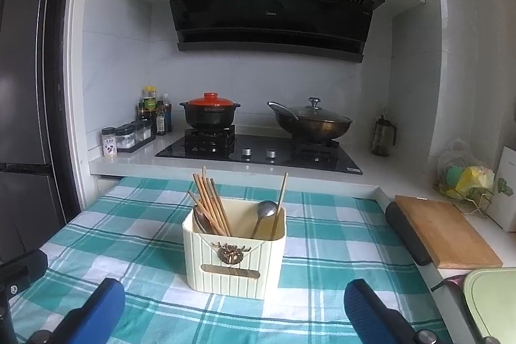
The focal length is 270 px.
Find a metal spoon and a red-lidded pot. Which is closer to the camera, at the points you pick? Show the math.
Metal spoon: pixel (265, 208), depth ≈ 48.7 cm
Red-lidded pot: pixel (210, 112), depth ≈ 101.5 cm
Compare the depths: 48.7 < 101.5
Closer: metal spoon
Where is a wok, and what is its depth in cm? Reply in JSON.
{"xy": [311, 122], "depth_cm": 90.7}
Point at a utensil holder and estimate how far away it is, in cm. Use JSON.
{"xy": [243, 267], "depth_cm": 41.4}
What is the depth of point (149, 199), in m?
0.777
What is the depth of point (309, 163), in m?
0.943
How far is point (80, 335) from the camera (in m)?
0.076
